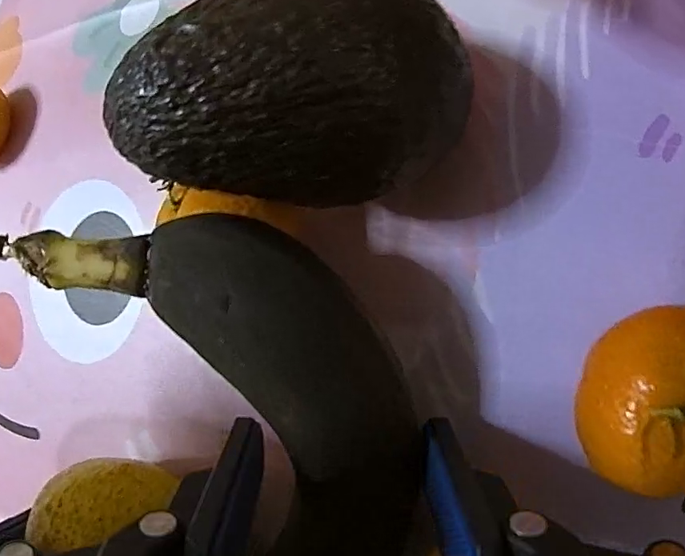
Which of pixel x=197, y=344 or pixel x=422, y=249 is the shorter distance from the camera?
Pixel x=197, y=344.
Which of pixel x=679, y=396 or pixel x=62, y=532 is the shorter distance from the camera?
Pixel x=679, y=396.
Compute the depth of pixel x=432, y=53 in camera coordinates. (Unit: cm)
8.6 centimeters.
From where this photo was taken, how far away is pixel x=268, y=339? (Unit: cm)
9.3 centimeters.
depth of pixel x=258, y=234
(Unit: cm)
9.6 centimeters.
